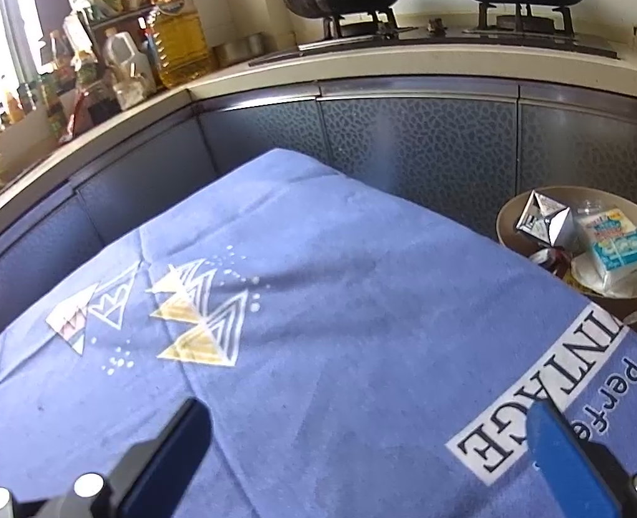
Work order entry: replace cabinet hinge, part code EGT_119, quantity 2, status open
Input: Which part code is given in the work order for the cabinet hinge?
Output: The part code for the cabinet hinge is EGT_119.
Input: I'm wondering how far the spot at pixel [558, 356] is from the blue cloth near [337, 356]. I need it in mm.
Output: 150 mm
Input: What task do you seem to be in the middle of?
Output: It isn't clear, as the gripper is open over a spread-out cloth and isn't holding anything, though I may be about to handle the cloth.
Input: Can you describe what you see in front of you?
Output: A blue cloth with triangle patterns and printed lettering is spread out in a kitchen, with a counter holding bottles and a gas stove behind it and a bin of rubbish to the right.
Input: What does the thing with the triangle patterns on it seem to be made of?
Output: Fabric
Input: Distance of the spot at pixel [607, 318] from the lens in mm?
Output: 210 mm
